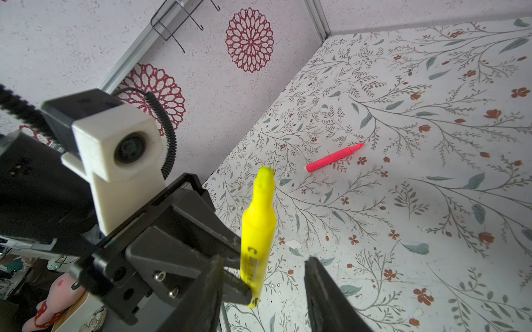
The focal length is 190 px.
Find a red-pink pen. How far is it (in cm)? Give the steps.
Pixel: (344, 152)
Endpoints: (307, 169), (363, 144)
Size in the image = √((363 - 307)² + (169 - 144)²) = 61 px
Real size ≈ 11.7 cm
Distance = focal length × real size / size in the image = 190 × 11.7 / 61 = 36.4 cm
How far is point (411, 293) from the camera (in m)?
0.225
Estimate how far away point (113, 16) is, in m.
0.454
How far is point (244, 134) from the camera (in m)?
0.746
